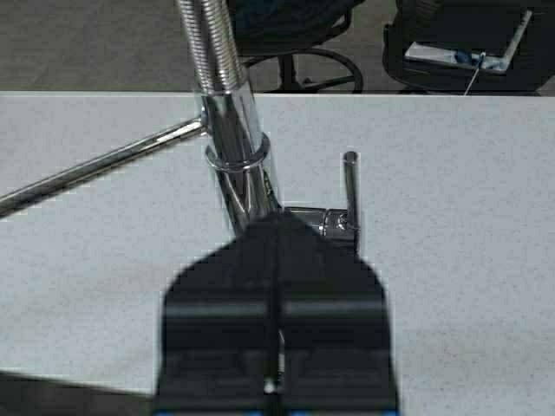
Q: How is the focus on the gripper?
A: The black gripper in the foreground looks somewhat blurry.
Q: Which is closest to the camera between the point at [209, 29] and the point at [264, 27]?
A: The point at [209, 29].
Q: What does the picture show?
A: A black gripper is positioned over a light speckled tabletop at a shiny chrome faucet with a coiled spring section, with office chairs in the background.
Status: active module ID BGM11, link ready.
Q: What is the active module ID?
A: The active module ID is BGM11.
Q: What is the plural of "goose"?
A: The plural of "goose" is "geese".
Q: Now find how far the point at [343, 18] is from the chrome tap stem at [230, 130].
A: ~1543 mm.
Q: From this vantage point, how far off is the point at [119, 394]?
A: ~493 mm.
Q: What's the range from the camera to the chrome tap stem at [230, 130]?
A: ~302 mm.
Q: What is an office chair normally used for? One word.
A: Sitting
